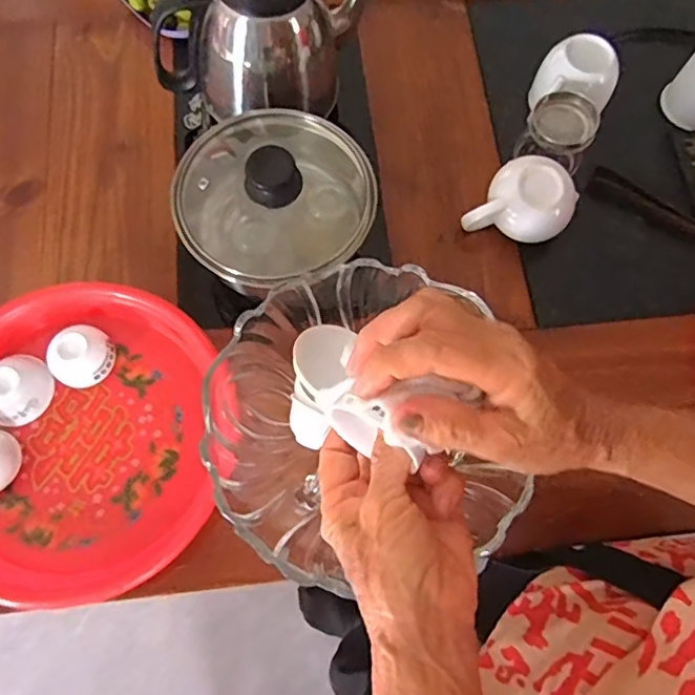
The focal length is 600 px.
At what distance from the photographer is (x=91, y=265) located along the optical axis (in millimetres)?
560

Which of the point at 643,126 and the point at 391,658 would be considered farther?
the point at 643,126

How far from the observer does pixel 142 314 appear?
0.534 metres

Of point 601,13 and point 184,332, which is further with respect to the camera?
point 601,13

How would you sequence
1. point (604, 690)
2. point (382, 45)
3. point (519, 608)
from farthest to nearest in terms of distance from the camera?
point (382, 45), point (519, 608), point (604, 690)

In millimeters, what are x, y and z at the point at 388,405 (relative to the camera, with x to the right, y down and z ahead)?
(19, 27, 276)

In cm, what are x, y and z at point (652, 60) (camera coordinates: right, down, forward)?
(34.6, -32.5, 68.2)

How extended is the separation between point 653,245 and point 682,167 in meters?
0.093

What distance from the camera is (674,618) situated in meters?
0.299

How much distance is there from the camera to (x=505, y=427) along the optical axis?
0.278m

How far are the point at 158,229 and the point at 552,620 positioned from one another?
1.515 ft

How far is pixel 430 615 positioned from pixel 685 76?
59.4cm

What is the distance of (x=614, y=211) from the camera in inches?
23.25

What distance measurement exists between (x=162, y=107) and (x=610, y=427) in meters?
0.533

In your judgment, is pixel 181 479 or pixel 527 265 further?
pixel 527 265

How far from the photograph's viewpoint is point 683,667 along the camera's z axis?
27.4 cm

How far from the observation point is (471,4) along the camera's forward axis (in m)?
0.658

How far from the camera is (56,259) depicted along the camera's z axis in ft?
1.841

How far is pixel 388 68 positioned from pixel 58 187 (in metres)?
0.353

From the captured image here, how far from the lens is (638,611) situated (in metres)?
0.347

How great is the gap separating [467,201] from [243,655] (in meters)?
0.926

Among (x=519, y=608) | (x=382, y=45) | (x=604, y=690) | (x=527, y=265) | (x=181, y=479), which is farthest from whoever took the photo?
(x=382, y=45)

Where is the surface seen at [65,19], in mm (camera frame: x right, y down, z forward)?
(-300, -349, 641)
